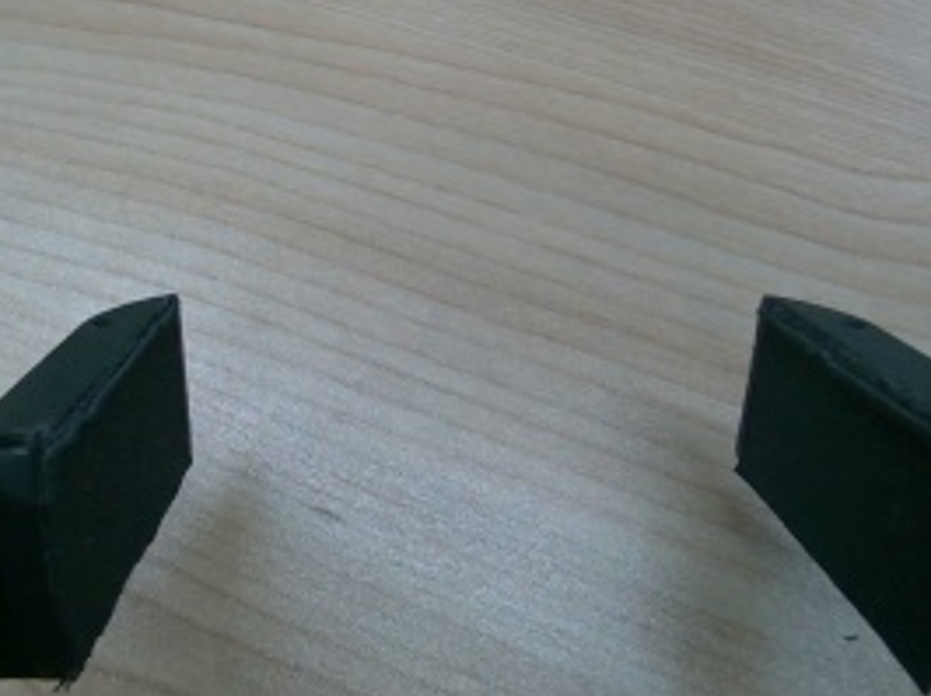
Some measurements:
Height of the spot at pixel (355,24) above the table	0 inches
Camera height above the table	4 inches
